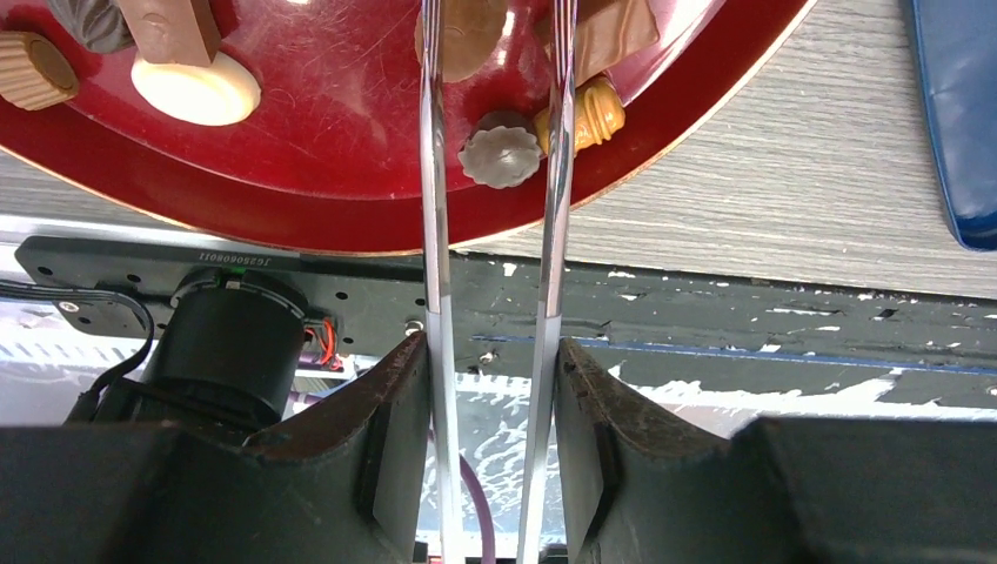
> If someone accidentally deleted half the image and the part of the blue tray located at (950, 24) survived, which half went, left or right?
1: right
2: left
2
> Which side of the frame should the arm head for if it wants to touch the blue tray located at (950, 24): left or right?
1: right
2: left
1
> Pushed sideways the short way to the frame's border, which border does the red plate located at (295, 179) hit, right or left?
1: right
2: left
2
